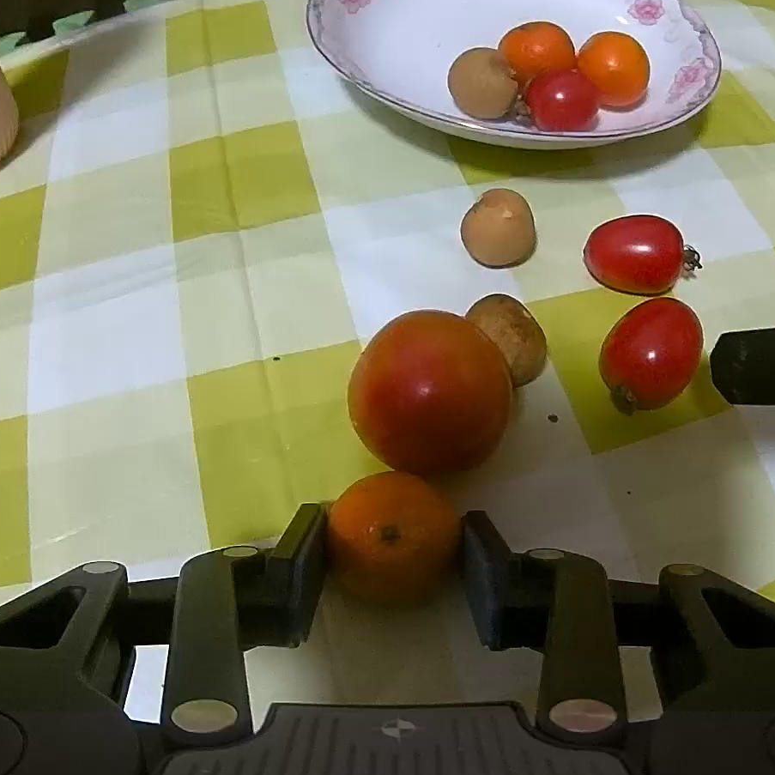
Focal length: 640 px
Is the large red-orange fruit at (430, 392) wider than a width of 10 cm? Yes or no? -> no
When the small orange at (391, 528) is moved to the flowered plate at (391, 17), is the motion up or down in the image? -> up
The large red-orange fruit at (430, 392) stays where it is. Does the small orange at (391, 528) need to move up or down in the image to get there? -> up
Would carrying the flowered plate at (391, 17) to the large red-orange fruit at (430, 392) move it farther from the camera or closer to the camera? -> closer
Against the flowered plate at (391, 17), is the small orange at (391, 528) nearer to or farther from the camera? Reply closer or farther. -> closer
